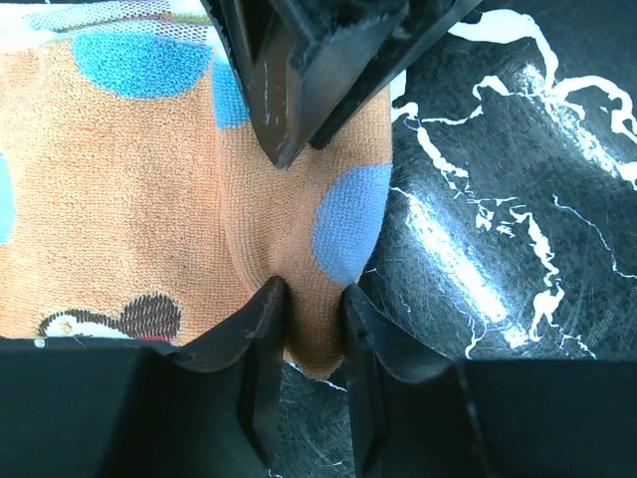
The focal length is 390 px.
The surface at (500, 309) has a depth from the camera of 15.2 cm.
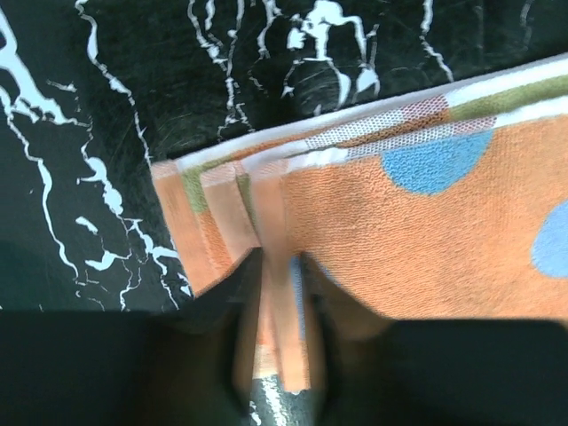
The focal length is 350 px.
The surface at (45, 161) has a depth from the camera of 15.7 cm.
